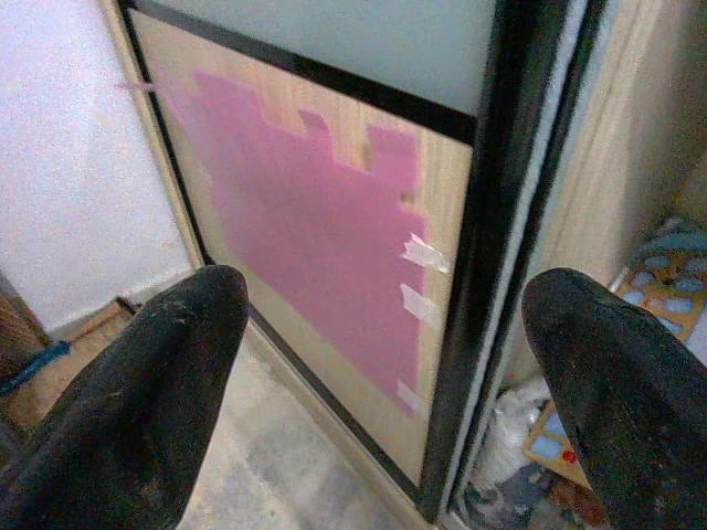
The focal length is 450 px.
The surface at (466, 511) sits 26.9 inches from the camera.
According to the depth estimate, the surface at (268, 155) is 22.0 inches from the camera.
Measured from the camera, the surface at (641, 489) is 2.5 inches away.
